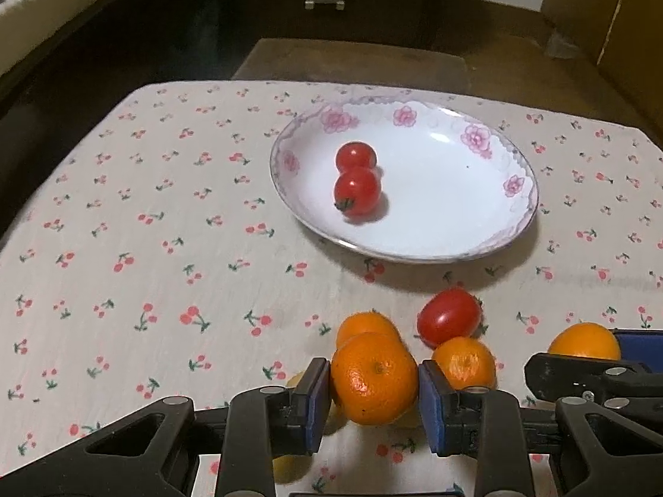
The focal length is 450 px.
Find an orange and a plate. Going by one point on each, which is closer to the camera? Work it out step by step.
Orange: at (373, 377), depth ≈ 14.6 cm
Plate: at (473, 217), depth ≈ 31.2 cm
Depths: 14.6 < 31.2
Answer: orange
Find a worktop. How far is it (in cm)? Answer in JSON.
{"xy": [82, 247], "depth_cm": 25.9}
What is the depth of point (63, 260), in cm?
24.9
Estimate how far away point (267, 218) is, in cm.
29.7
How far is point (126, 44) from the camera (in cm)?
51.9
